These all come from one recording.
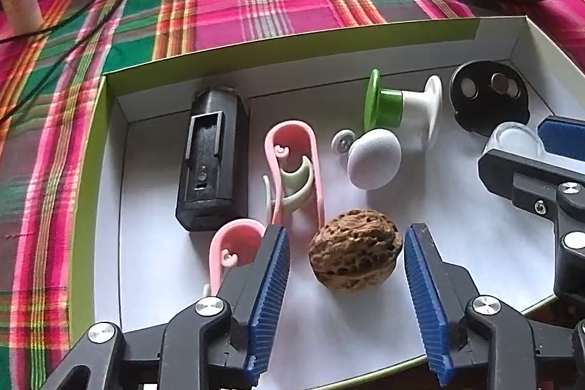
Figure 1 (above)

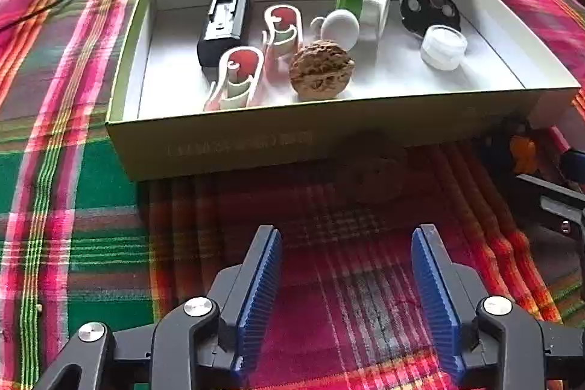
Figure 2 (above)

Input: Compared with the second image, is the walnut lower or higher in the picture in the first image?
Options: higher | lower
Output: lower
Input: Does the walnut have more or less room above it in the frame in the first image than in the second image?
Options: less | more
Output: more
